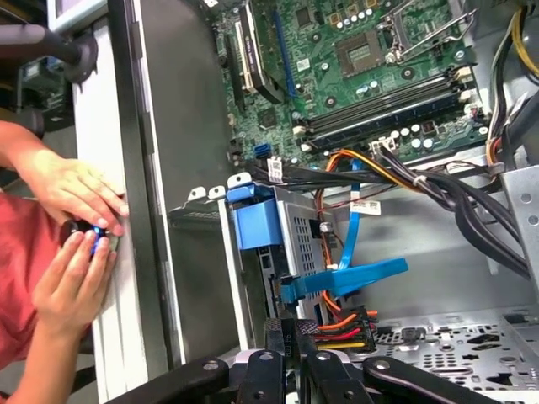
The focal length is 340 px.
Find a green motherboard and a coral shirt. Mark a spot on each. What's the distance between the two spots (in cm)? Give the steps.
Green motherboard: pixel (360, 75), depth ≈ 33.0 cm
Coral shirt: pixel (29, 231), depth ≈ 66.8 cm
Offset across the image ≈ 60.3 cm
Depth offset = 66.8 - 33.0 = 33.8 cm
Straight-line distance = √(offset across the image² + depth offset²) = √(60.3² + 33.8²) = 69.1 cm
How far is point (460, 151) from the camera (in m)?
0.296
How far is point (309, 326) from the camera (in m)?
0.150
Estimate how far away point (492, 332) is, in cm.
25.3
